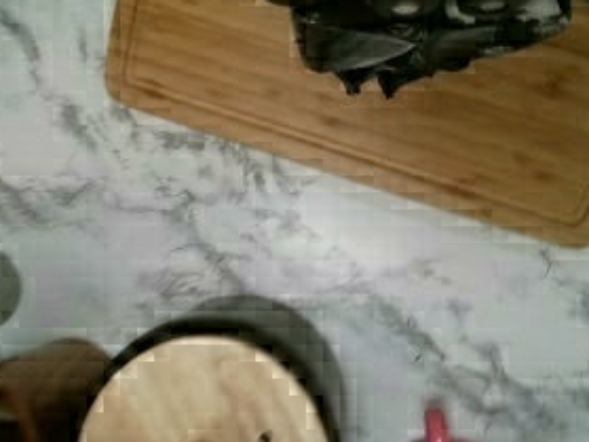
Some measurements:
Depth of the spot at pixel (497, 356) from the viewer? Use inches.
19.9in
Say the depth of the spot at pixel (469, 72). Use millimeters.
493mm
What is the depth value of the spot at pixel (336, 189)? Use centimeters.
51.8cm
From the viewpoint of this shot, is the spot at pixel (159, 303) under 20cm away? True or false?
false
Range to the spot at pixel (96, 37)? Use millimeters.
538mm
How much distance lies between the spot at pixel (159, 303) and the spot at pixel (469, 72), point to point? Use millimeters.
301mm
